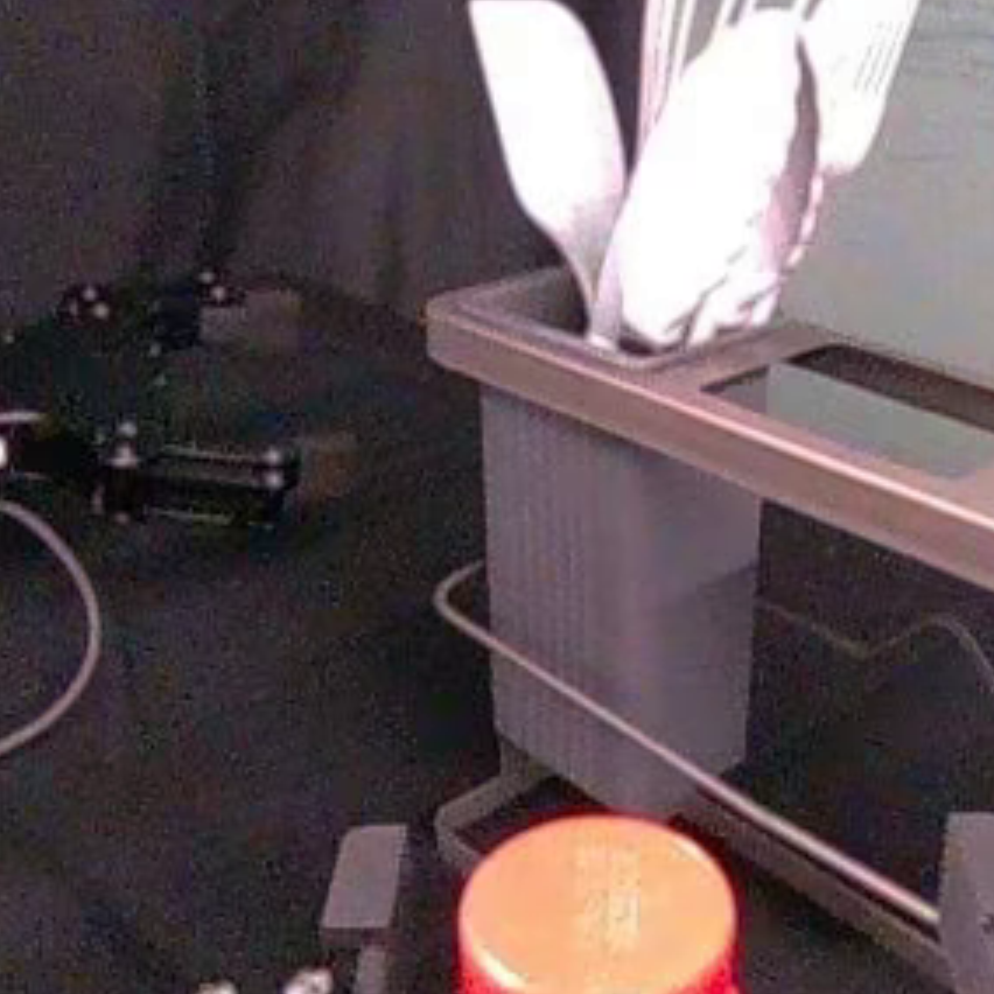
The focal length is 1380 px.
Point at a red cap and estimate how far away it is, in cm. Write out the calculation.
Pixel: (596, 918)
Opposite edges: (464, 993), (734, 985)
Span in pixels = sqrt((734 - 464)**2 + (993 - 985)**2) = 270 px
Actual span ~ 2.8 cm
Distance = focal length * actual span / span in pixels = 1380 * 2.8 / 270 = 14.3 cm
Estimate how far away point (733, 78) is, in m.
0.266
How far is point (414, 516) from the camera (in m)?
0.569
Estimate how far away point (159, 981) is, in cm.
34.8
